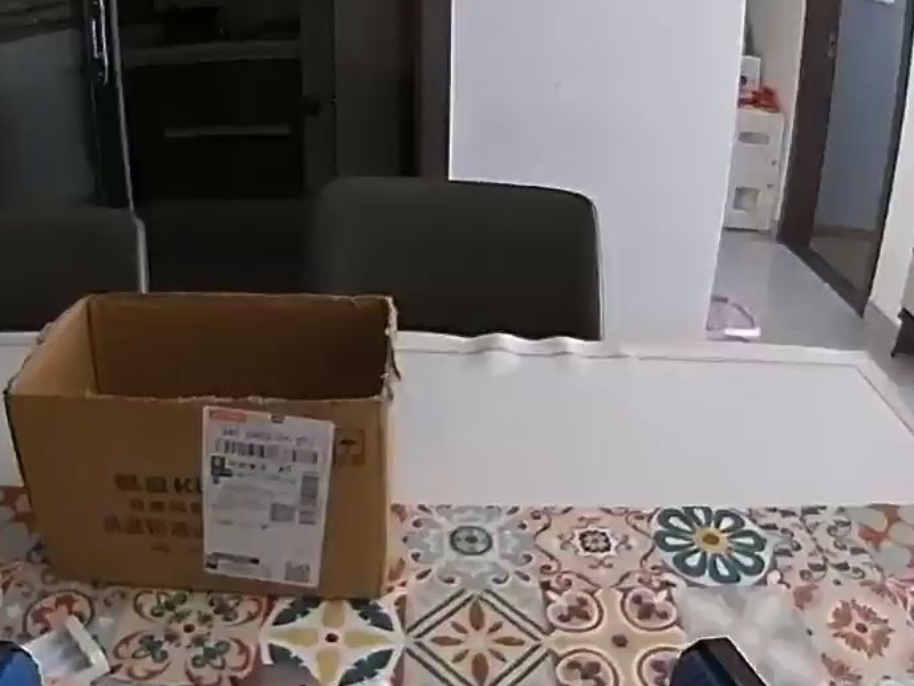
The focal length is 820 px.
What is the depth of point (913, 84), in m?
2.226
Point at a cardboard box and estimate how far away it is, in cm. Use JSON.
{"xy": [131, 491], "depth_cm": 48.9}
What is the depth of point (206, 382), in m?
0.610
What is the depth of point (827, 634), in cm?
47.9
